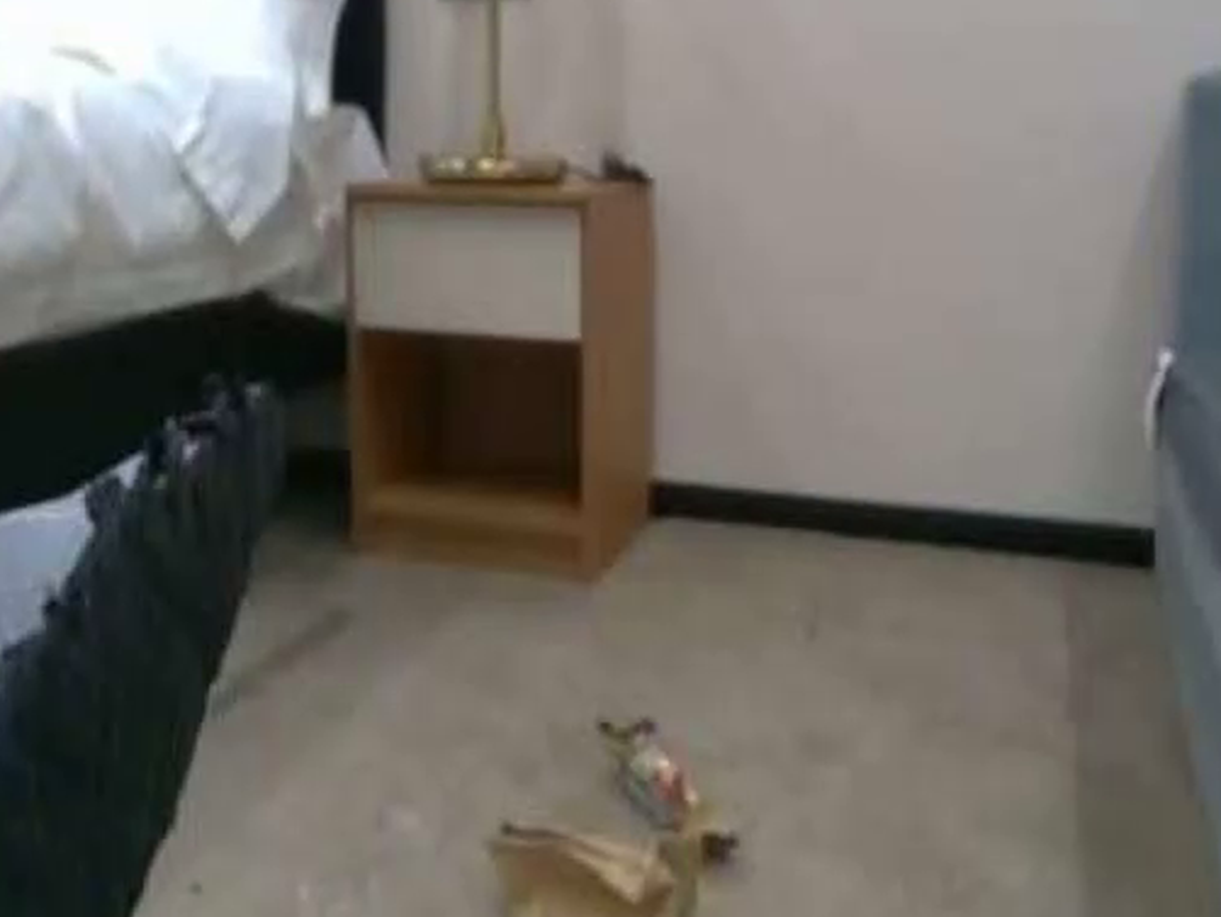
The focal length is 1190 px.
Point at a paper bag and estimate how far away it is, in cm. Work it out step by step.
Location: (584, 889)
Opposite edges: (501, 885), (695, 899)
Span in the image = √((695 − 501)² + (899 − 885)²) = 195 px
True span ≈ 17.2 cm
Depth = focal length × true span / span in the image = 1190 × 17.2 / 195 = 105.0 cm
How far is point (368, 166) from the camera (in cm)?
203.6
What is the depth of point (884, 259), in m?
1.928
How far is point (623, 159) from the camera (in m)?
2.037
